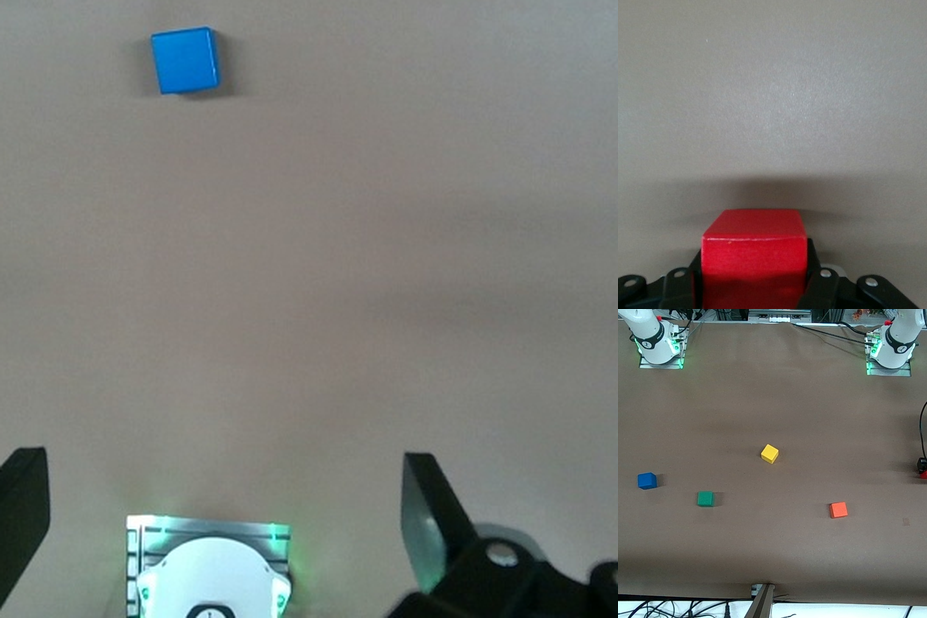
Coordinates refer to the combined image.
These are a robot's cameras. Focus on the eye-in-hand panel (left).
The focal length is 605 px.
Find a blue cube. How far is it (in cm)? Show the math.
Pixel: (184, 62)
Edges: (154, 66), (217, 57)
Size in the image = sqrt((217 - 154)^2 + (66 - 57)^2) = 64 px
Physical size ≈ 5.5 cm
Depth = focal length * physical size / size in the image = 605 * 5.5 / 64 = 52.0 cm
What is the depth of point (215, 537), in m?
0.72
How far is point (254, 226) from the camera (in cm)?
60.5
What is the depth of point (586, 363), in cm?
65.9
